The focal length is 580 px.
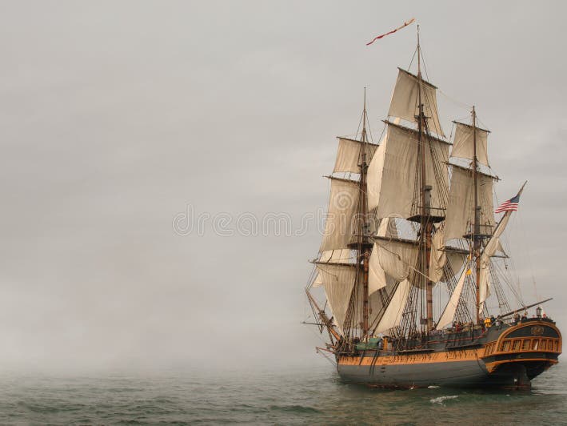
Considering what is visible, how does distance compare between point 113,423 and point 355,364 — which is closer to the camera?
point 113,423

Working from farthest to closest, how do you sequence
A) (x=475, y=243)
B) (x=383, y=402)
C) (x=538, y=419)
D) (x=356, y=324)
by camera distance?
1. (x=356, y=324)
2. (x=475, y=243)
3. (x=383, y=402)
4. (x=538, y=419)

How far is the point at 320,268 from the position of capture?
248 ft

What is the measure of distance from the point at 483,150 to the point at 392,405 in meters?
32.9

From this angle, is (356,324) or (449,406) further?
(356,324)

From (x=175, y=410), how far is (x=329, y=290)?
1293 inches

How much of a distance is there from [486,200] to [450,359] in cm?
2153

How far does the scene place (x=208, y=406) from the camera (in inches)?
1946

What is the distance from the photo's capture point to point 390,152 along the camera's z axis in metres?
67.5

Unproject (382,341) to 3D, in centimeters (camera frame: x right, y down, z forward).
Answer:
(1106, 1430, 6394)

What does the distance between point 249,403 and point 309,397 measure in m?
8.05

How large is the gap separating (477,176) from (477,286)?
13433mm

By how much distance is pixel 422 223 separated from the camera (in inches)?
2627

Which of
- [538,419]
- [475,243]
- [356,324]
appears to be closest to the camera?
[538,419]

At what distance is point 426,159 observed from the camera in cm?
6927

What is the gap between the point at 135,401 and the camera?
53.3 metres

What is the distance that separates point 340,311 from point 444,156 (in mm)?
23689

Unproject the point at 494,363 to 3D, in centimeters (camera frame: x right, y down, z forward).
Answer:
(1757, 1247, 4757)

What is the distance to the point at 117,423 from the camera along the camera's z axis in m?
39.9

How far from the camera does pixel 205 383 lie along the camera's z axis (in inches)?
3150

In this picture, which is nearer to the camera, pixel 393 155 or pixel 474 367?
pixel 474 367

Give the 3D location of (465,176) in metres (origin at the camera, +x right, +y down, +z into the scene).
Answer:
(20.44, -4.08, 64.15)

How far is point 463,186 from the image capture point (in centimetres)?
6391
